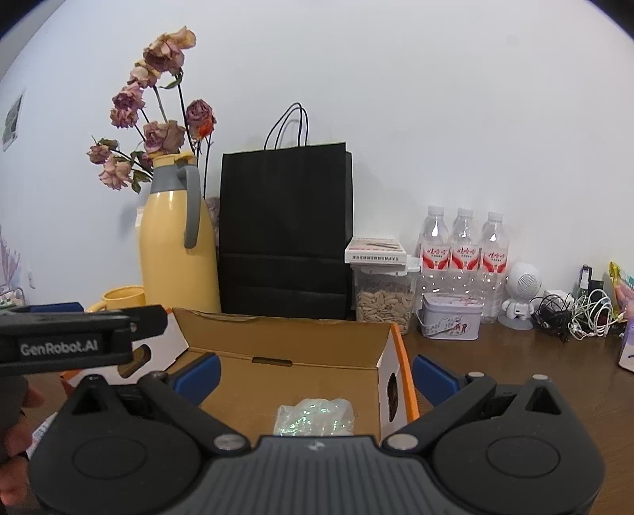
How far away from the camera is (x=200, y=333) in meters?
0.418

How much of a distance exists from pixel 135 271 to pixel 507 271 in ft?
3.252

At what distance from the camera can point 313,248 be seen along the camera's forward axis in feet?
1.698

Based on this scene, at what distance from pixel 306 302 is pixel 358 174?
0.928 ft

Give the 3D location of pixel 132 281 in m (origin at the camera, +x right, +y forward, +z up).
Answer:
(-0.578, 0.788, 0.013)

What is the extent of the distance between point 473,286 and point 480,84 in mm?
443

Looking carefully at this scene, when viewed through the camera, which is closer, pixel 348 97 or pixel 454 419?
pixel 454 419

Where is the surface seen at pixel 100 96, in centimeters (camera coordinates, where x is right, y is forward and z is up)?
(-76.3, 65.4, 66.5)

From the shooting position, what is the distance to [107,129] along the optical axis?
681mm

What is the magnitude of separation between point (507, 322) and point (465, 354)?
187 millimetres

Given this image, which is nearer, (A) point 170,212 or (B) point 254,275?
(A) point 170,212

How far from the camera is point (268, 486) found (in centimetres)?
4.3

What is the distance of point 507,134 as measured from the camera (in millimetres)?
470

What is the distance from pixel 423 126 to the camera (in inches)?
20.25

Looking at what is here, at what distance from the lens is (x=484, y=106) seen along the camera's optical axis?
46.7 cm

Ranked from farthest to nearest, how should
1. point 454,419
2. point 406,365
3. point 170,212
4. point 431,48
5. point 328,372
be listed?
point 431,48 → point 170,212 → point 328,372 → point 406,365 → point 454,419

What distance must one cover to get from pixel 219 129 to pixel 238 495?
2.416ft

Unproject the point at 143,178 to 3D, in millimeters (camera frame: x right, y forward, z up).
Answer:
(-371, 516, 228)

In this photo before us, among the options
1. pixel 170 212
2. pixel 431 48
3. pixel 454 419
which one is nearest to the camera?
pixel 454 419

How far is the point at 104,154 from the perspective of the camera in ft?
1.676

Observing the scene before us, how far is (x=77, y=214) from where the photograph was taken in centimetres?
79.6

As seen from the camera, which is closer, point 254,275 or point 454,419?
point 454,419

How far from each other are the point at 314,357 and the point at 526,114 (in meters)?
0.664
